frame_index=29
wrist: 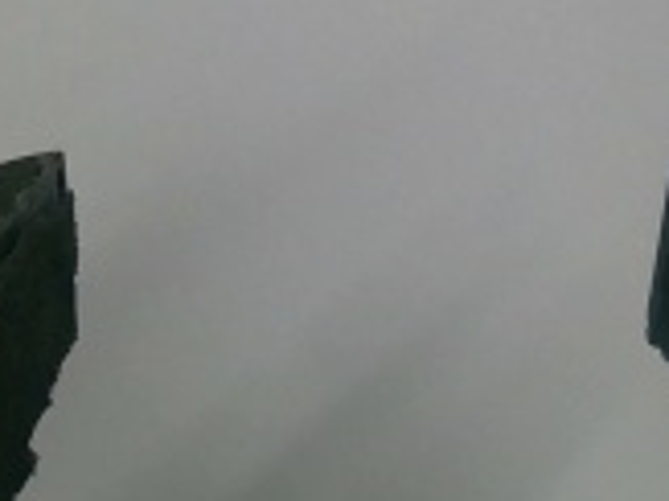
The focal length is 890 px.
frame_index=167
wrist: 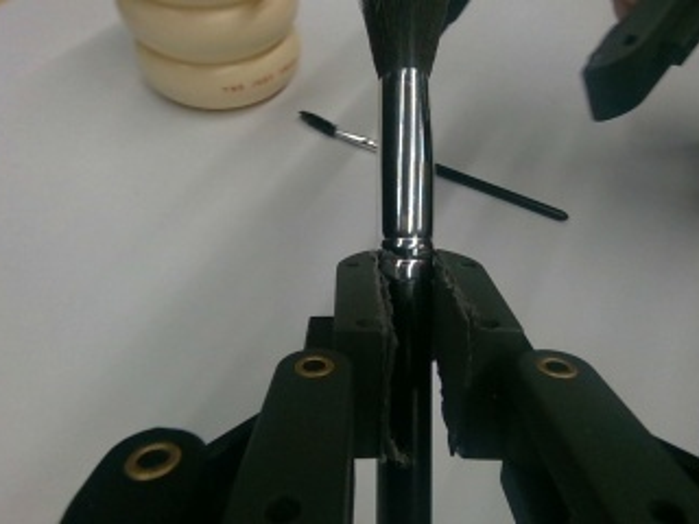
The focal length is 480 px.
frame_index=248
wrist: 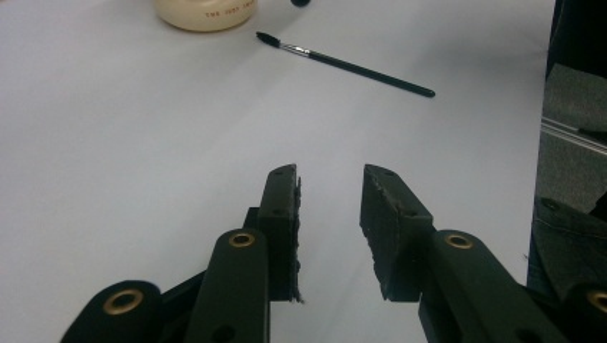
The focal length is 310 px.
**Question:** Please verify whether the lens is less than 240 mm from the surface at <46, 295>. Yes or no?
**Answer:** yes

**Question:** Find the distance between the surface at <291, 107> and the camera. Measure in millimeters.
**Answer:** around 244 mm

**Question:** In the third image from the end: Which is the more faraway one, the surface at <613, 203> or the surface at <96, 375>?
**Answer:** the surface at <613, 203>

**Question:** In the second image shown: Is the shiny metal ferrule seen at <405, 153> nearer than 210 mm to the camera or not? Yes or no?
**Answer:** yes

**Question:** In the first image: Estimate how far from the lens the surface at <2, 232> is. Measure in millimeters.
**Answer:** around 80 mm

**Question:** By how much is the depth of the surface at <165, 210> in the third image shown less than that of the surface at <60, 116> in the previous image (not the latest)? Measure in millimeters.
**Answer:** 103 mm

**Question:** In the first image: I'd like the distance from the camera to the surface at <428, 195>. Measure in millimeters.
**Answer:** around 212 mm

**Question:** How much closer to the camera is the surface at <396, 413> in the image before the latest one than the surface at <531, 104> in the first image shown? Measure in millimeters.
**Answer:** 139 mm

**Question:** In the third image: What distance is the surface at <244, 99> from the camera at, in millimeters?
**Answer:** around 246 mm

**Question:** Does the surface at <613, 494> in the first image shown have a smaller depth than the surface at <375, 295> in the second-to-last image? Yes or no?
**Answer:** no

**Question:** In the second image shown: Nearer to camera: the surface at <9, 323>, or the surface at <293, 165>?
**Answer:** the surface at <9, 323>

